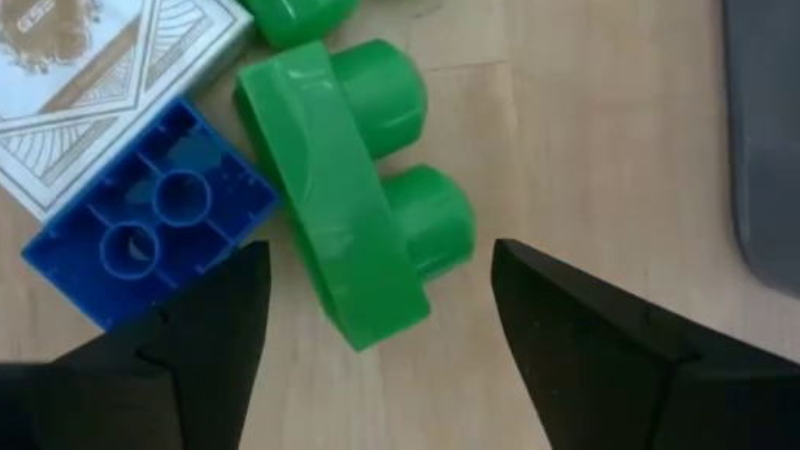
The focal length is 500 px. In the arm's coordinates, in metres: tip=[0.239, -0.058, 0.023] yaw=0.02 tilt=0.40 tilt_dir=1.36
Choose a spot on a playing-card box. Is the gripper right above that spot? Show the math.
Playing-card box: at (20, 16)
Where the gripper would land: (379, 258)
Error right in the picture ≈ -0.076 m
Error up in the picture ≈ 0.051 m
Picture right, in the arm's axes = (cos(yaw), sin(yaw)) = (cos(0.02), sin(0.02)) = (1.000, 0.020)
Picture up, in the arm's axes = (-sin(yaw), cos(yaw)) = (-0.020, 1.000)
Move = error right × picture right + error up × picture up = -0.076 × (1.000, 0.020) + 0.051 × (-0.020, 1.000) = (-0.077, 0.049) m
Goal = tip + move = (0.239, -0.058) + (-0.077, 0.049) = (0.162, -0.009) m
Length of the move = √((-0.077)² + 0.049²) = 0.091 m
Lined up (within 0.02 m)? 0.091 ≥ 0.02, so no
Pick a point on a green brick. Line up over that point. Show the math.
Green brick: at (352, 210)
Where the gripper would land: (379, 258)
Error right in the picture ≈ -0.007 m
Error up in the picture ≈ 0.010 m
Picture right, in the arm's axes = (cos(yaw), sin(yaw)) = (cos(0.02), sin(0.02)) = (1.000, 0.020)
Picture up, in the arm's axes = (-sin(yaw), cos(yaw)) = (-0.020, 1.000)
Move = error right × picture right + error up × picture up = -0.007 × (1.000, 0.020) + 0.010 × (-0.020, 1.000) = (-0.007, 0.010) m
Goal = tip + move = (0.239, -0.058) + (-0.007, 0.010) = (0.232, -0.048) m
Length of the move = √((-0.007)² + 0.010²) = 0.012 m
Lined up to begin with (within 0.02 m)? 0.012 < 0.02, so yes
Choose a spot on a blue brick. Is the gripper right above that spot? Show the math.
Blue brick: at (149, 222)
Where the gripper would land: (379, 258)
Error right in the picture ≈ -0.049 m
Error up in the picture ≈ 0.008 m
Picture right, in the arm's axes = (cos(yaw), sin(yaw)) = (cos(0.02), sin(0.02)) = (1.000, 0.020)
Picture up, in the arm's axes = (-sin(yaw), cos(yaw)) = (-0.020, 1.000)
Move = error right × picture right + error up × picture up = -0.049 × (1.000, 0.020) + 0.008 × (-0.020, 1.000) = (-0.049, 0.007) m
Goal = tip + move = (0.239, -0.058) + (-0.049, 0.007) = (0.190, -0.051) m
Length of the move = √((-0.049)² + 0.007²) = 0.049 m
Lined up (within 0.02 m)? 0.049 ≥ 0.02, so no
